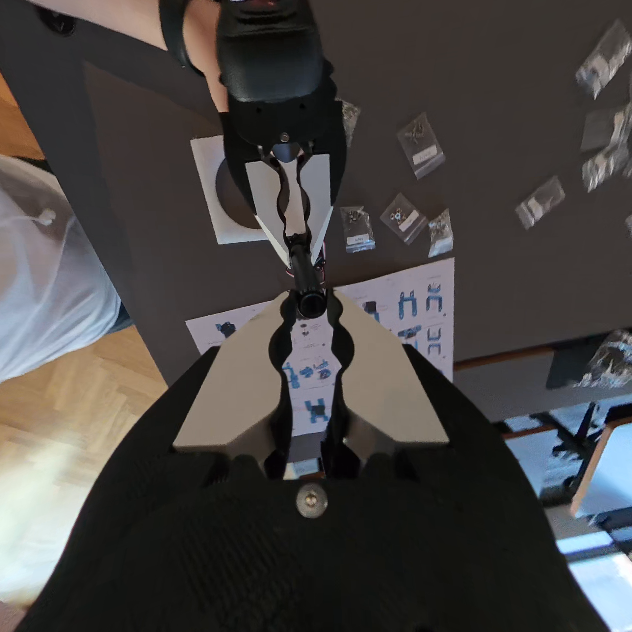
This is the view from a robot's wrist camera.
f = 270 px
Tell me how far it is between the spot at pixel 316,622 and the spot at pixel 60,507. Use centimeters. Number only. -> 320.2
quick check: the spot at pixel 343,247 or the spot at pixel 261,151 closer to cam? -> spot at pixel 261,151
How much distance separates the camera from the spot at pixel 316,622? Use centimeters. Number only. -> 3.7
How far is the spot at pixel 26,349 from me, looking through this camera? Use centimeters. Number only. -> 34.8
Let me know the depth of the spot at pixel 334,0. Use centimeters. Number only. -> 26.9
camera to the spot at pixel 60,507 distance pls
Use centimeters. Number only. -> 207.3
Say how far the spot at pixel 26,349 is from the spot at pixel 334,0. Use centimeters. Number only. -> 54.5
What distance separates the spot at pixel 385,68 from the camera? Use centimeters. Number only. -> 29.5
